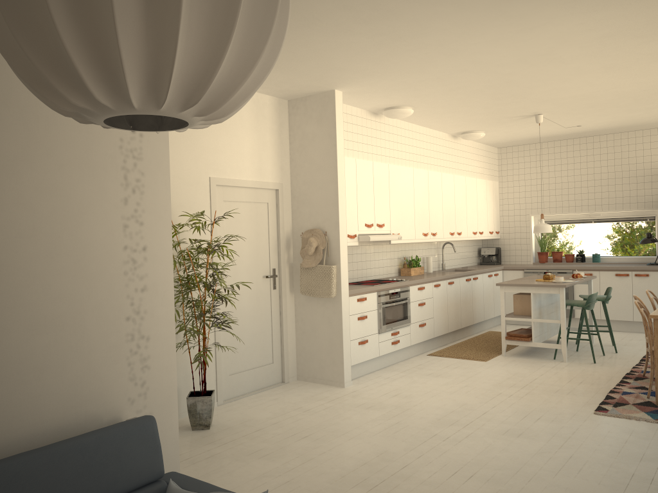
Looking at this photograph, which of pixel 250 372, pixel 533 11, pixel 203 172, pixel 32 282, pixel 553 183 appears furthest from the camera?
pixel 553 183

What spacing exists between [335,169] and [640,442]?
11.0ft

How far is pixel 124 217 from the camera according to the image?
240 cm

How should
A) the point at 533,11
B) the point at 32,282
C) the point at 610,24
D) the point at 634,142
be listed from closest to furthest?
the point at 32,282
the point at 533,11
the point at 610,24
the point at 634,142

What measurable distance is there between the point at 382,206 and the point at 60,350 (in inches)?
191

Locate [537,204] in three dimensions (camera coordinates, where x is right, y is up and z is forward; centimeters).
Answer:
(339, 62, 926)

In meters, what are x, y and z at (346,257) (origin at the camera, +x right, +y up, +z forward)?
(0.17, -0.15, 5.61)

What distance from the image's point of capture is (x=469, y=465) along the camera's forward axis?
357cm

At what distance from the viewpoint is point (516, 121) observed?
736cm

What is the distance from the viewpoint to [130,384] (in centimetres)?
240

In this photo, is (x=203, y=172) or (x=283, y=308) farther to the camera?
(x=283, y=308)

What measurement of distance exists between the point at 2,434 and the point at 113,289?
646 millimetres

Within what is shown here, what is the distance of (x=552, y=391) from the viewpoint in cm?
516

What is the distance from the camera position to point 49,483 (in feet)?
6.19

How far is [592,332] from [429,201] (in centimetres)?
267

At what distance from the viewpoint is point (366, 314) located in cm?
596

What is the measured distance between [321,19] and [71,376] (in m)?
2.70

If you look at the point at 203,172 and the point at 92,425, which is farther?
the point at 203,172

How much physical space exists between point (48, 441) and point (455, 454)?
2.58 m

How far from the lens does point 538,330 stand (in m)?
6.68

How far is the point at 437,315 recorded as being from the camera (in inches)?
285

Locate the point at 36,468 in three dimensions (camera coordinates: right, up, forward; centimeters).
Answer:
(-96, -74, 187)

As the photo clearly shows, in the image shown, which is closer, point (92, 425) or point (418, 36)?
point (92, 425)
